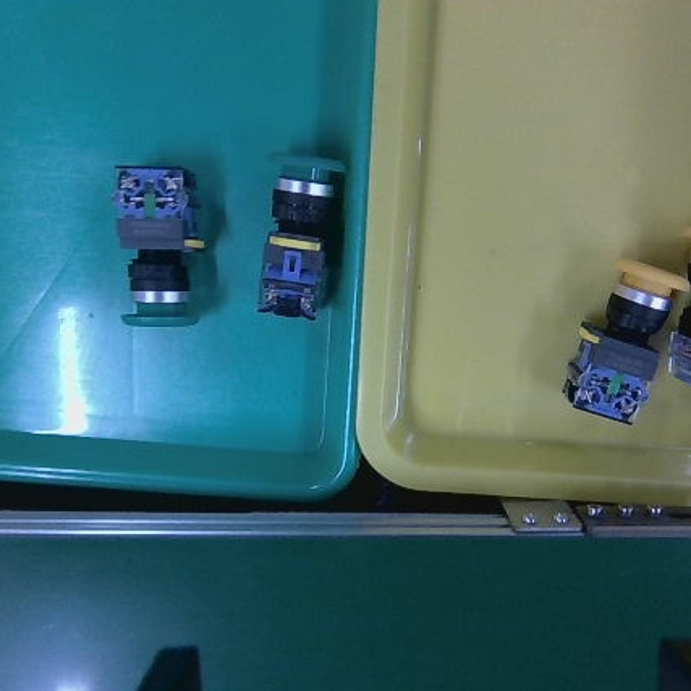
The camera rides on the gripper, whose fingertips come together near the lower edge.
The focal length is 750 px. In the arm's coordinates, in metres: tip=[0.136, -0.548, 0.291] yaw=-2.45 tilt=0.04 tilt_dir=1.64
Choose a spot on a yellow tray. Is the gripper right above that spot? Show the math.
Yellow tray: at (554, 136)
Where the gripper would land: (402, 428)
Offset right in the picture ~ 0.086 m
Offset up in the picture ~ 0.155 m
Picture right, in the arm's axes = (cos(yaw), sin(yaw)) = (cos(-2.45), sin(-2.45)) = (-0.770, -0.638)
Picture up, in the arm's axes = (-sin(yaw), cos(yaw)) = (0.638, -0.770)
Move = offset right * picture right + offset up * picture up = 0.086 * (-0.770, -0.638) + 0.155 * (0.638, -0.770) = (0.033, -0.174) m
Goal = tip + move = (0.136, -0.548) + (0.033, -0.174) = (0.169, -0.722) m
Distance to move = sqrt(0.033**2 + (-0.174)**2) = 0.177 m
Lined up (within 0.02 m)? 0.177 >= 0.02, so no
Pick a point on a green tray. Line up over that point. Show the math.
Green tray: at (4, 109)
Where the gripper would land: (402, 428)
Offset right in the picture ~ -0.213 m
Offset up in the picture ~ 0.178 m
Picture right, in the arm's axes = (cos(yaw), sin(yaw)) = (cos(-2.45), sin(-2.45)) = (-0.770, -0.638)
Picture up, in the arm's axes = (-sin(yaw), cos(yaw)) = (0.638, -0.770)
Move = offset right * picture right + offset up * picture up = -0.213 * (-0.770, -0.638) + 0.178 * (0.638, -0.770) = (0.278, -0.001) m
Goal = tip + move = (0.136, -0.548) + (0.278, -0.001) = (0.414, -0.549) m
Distance to move = sqrt(0.278**2 + (-0.001)**2) = 0.278 m
Lined up before the move (within 0.02 m)? 0.278 >= 0.02, so no
